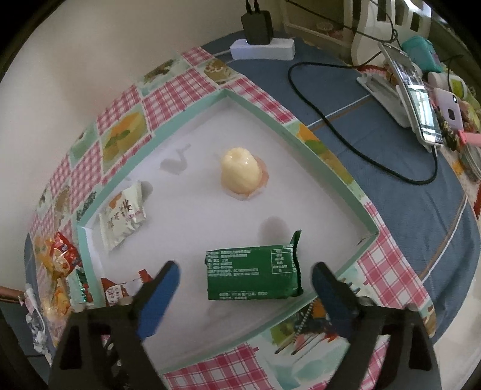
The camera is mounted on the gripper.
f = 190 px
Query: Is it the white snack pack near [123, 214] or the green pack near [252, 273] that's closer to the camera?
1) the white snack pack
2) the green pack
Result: 2) the green pack
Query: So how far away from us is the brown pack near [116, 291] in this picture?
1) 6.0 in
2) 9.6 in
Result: 1) 6.0 in
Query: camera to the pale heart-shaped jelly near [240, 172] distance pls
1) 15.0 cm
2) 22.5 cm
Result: 1) 15.0 cm
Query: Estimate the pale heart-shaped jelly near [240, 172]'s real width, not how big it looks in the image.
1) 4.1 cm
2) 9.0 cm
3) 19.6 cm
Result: 1) 4.1 cm
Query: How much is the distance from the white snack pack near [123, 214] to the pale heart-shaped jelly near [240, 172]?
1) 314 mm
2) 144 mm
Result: 2) 144 mm
